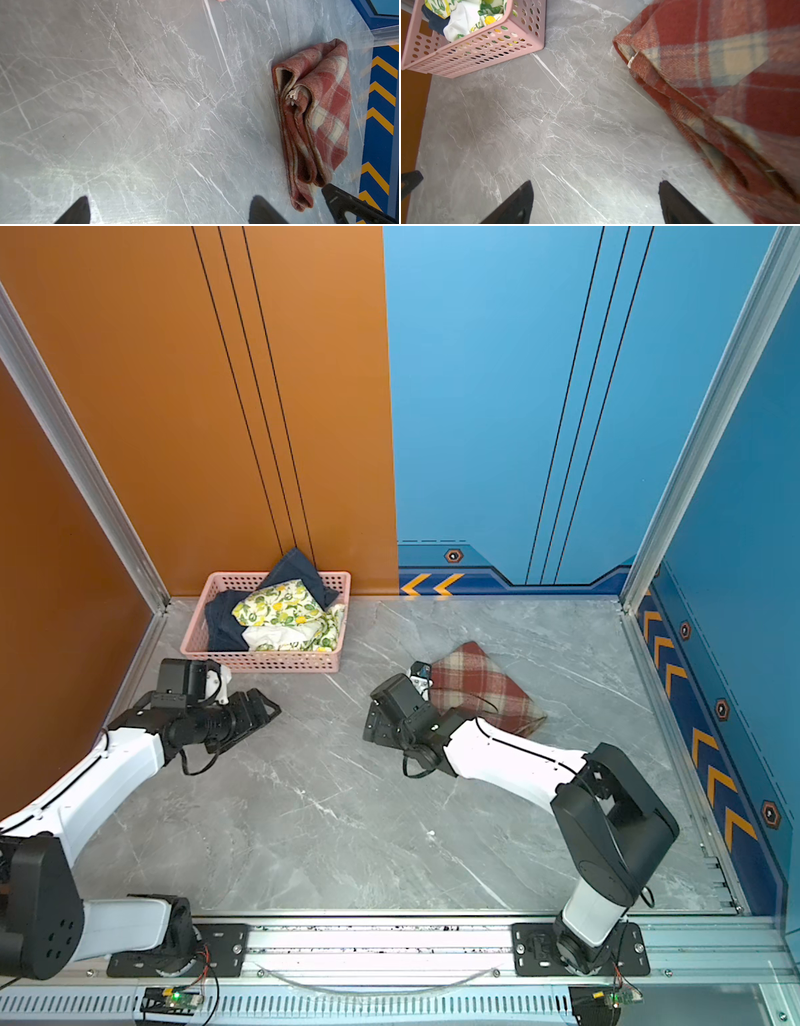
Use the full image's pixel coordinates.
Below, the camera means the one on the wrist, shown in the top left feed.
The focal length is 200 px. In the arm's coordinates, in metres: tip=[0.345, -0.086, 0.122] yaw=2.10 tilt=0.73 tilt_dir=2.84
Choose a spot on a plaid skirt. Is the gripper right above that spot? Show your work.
Plaid skirt: at (324, 115)
Where the gripper would land: (103, 152)
Gap right in the picture ~ 0.378 m
Gap up in the picture ~ 0.010 m
Picture right, in the arm's axes = (cos(yaw), sin(yaw)) = (cos(2.10), sin(2.10)) = (-0.505, 0.863)
Picture up, in the arm's axes = (-sin(yaw), cos(yaw)) = (-0.863, -0.505)
Move = gap right * picture right + gap up * picture up = 0.378 * (-0.505, 0.863) + 0.010 * (-0.863, -0.505) = (-0.200, 0.321) m
Goal = tip + move = (0.345, -0.086) + (-0.200, 0.321) = (0.145, 0.235) m
Length of the move = sqrt((-0.200)**2 + 0.321**2) = 0.378 m
Lined up (within 0.02 m)? 0.378 >= 0.02, so no
